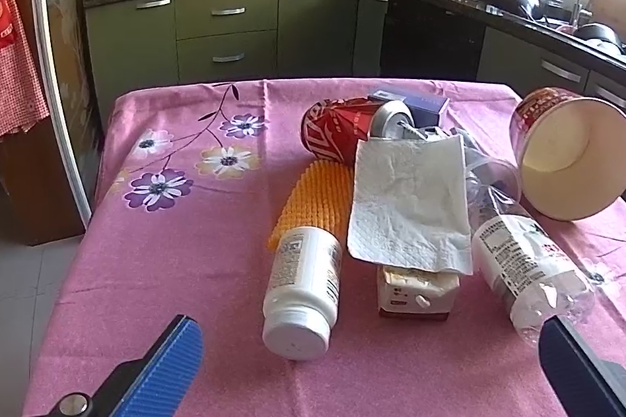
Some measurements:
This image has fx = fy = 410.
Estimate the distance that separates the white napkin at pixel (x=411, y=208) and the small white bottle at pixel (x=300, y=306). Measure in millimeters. 126
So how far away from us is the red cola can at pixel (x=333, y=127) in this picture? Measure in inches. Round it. 15
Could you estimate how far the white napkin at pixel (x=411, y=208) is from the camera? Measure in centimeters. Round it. 32
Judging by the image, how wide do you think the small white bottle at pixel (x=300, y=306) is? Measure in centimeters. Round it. 4
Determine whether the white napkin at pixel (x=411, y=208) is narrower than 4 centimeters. no
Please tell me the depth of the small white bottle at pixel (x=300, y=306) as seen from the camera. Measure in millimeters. 231
